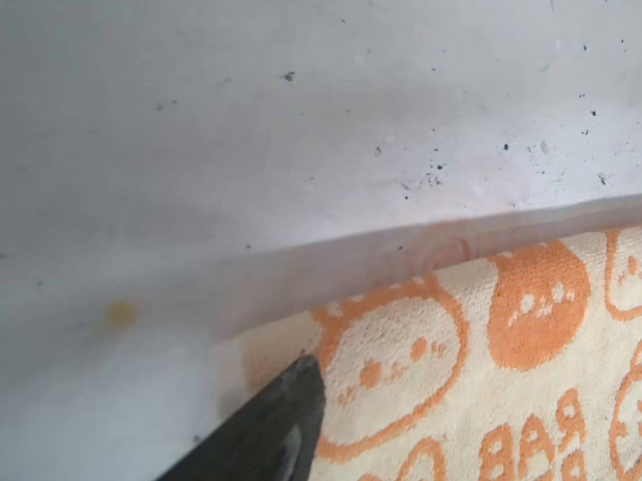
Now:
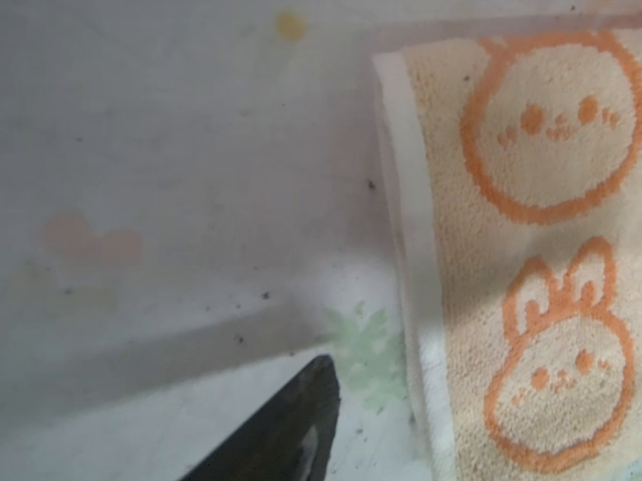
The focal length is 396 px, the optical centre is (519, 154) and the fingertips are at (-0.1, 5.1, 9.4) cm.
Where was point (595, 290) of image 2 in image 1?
out of view
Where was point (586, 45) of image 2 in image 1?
[411, 297]
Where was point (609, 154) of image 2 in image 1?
[436, 376]
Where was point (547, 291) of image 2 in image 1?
out of view
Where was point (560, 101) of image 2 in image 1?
[393, 351]
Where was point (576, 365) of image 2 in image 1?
out of view
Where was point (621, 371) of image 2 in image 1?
out of view
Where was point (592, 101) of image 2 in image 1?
[421, 341]
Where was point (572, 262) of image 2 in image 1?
[402, 467]
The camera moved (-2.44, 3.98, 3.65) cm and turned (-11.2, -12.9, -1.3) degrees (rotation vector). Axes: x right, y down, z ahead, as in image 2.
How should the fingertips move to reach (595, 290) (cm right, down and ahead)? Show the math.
In image 1: out of view, so can't triangulate
Depth ≈ 11.7 cm
Right of the camera ≈ 2.3 cm
Down from the camera ≈ 3.8 cm
From the fingertips = (right, down, depth) − fingertips = (2.3, 3.8, 11.7) − (-0.1, 5.1, 9.4) = (2.4, -1.3, 2.3) cm
Between the fingers? no
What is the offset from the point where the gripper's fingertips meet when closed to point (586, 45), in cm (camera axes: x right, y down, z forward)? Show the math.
In image 1: (411, 297)
Lens distortion: small, but non-square pixels can throw off triangulation
Depth ≈ 9.7 cm
Right of the camera ≈ 1.6 cm
Down from the camera ≈ -2.5 cm
From the fingertips = (right, down, depth) − fingertips = (1.6, -2.5, 9.7) − (-0.1, 5.1, 9.4) = (1.7, -7.6, 0.3) cm
Between the fingers? no
